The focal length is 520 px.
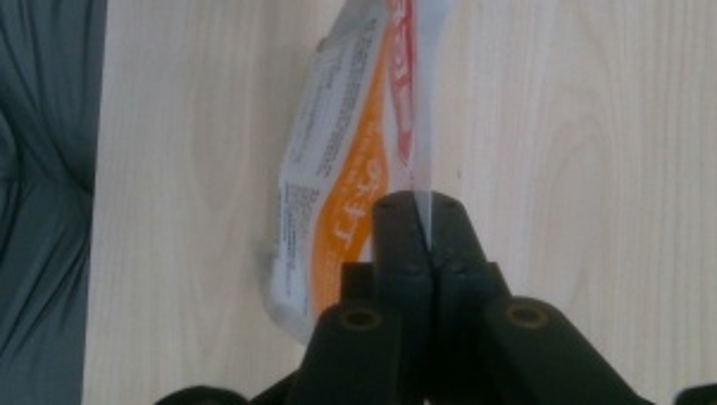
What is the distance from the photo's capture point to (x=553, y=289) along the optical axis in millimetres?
279

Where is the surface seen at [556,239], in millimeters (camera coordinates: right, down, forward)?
(107, 20, 279)

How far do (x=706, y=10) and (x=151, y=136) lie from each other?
0.309 meters

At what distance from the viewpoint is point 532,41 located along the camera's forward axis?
27.7 centimetres

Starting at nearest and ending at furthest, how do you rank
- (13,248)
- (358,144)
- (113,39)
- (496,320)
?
(496,320), (358,144), (113,39), (13,248)

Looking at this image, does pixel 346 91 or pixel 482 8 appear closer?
pixel 346 91

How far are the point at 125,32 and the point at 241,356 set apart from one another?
180mm

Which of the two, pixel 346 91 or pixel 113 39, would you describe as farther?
pixel 113 39

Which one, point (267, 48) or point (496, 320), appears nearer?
point (496, 320)

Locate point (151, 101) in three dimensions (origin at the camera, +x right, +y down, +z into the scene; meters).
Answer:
(-0.108, -0.053, 0.271)

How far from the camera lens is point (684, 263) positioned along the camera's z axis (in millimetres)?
282

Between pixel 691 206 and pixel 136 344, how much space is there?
0.309m

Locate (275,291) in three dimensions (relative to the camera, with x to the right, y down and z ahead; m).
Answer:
(-0.043, 0.046, 0.271)

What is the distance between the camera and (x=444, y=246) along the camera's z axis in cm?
8.8

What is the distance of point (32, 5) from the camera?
333 mm

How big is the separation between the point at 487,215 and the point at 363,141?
0.488 ft

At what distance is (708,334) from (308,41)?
0.892 ft

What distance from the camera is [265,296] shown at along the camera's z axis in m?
0.275

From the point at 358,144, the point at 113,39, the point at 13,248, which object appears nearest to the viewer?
the point at 358,144

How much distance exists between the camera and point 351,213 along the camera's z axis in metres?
0.160

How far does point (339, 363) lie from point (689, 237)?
0.939 feet

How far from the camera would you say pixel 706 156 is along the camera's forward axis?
0.281 metres

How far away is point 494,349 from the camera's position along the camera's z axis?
0.067 meters
